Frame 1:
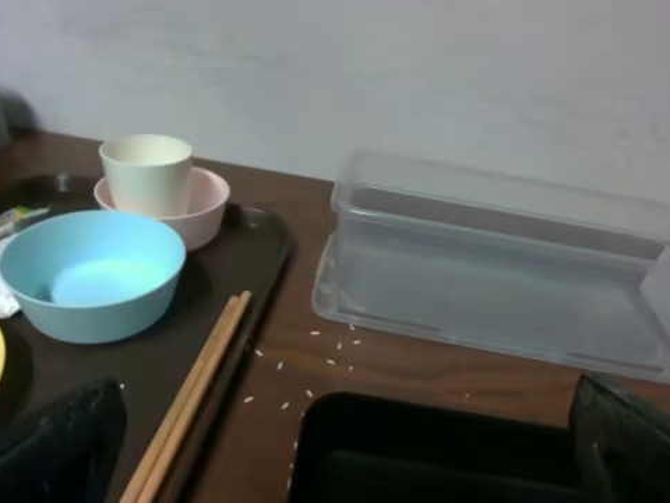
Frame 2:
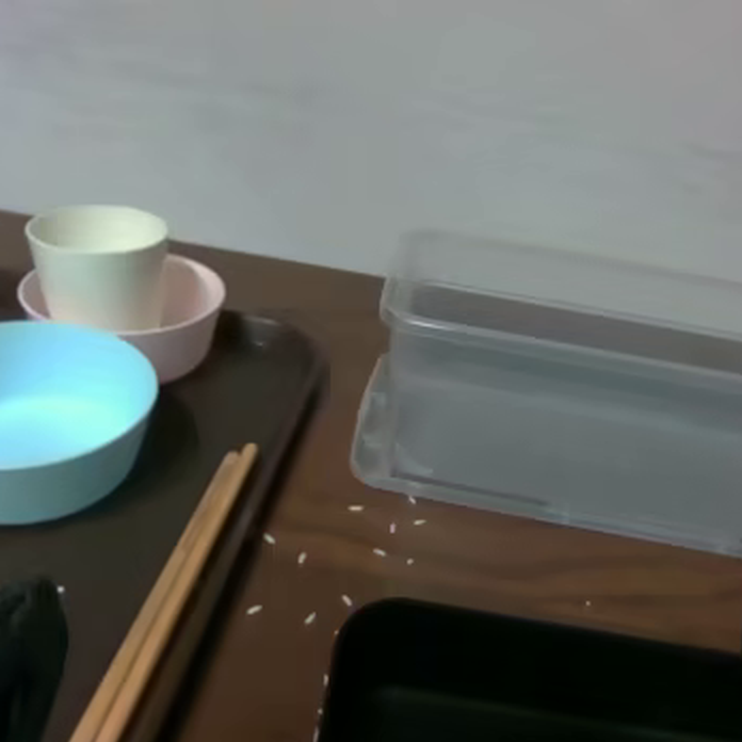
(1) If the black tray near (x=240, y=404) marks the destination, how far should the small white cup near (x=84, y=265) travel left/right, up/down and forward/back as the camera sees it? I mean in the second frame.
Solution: 7 centimeters to the right, 8 centimeters down and 5 centimeters forward
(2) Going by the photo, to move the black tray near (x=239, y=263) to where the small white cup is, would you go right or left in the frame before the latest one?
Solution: left
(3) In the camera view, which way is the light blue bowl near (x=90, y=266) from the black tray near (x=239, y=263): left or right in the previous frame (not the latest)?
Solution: left
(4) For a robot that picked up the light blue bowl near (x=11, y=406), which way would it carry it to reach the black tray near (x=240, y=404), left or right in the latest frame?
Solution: right
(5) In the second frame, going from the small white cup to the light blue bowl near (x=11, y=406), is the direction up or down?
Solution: down
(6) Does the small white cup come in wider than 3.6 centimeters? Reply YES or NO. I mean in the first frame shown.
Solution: YES
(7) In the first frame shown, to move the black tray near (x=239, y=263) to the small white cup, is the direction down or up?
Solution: up
